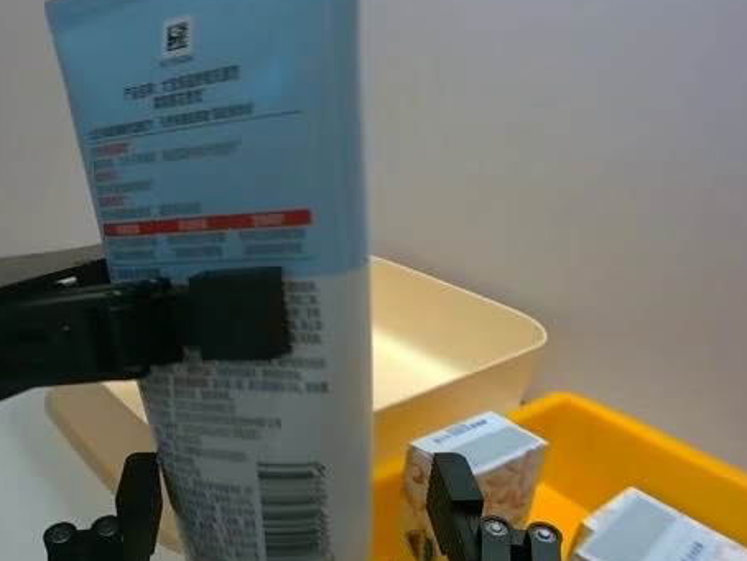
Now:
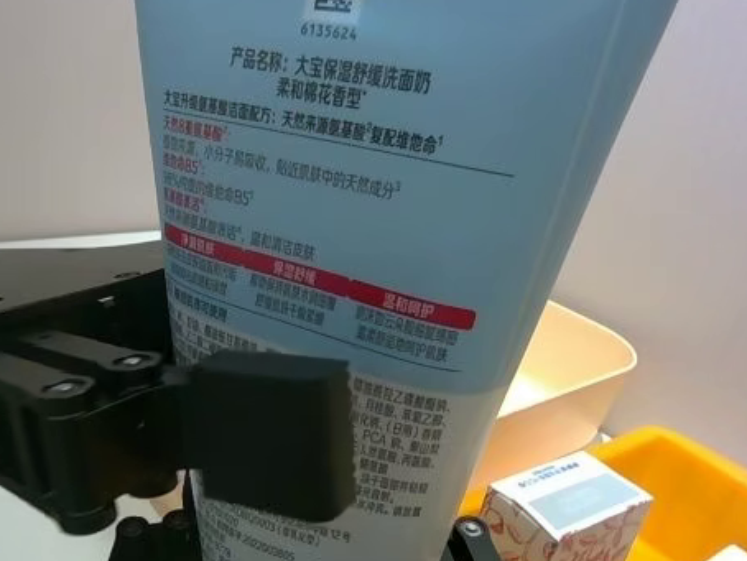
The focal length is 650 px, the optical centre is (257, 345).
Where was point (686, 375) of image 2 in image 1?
[591, 348]
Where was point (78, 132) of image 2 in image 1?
[23, 165]
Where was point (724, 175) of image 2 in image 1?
[603, 169]
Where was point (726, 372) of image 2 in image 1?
[622, 342]
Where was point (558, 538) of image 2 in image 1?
hidden
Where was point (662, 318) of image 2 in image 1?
[566, 299]
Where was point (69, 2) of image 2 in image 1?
[8, 45]
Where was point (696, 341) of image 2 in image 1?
[596, 316]
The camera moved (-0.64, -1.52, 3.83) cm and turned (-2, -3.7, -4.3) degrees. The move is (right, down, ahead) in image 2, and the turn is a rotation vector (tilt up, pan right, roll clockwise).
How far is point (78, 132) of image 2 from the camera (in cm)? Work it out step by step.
Match in image 1: (23, 165)
Lens distortion: small
Corrected for the turn = (23, 165) rotated by (2, 3.7, 4.3) degrees = (82, 129)
Shift in x = 82 − 78 = 4 px, too small to triangulate
Depth by eye ≈ 61.7 cm
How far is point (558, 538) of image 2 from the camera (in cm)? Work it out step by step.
Match in image 1: hidden, so can't triangulate
Depth by eye ≈ 23.3 cm
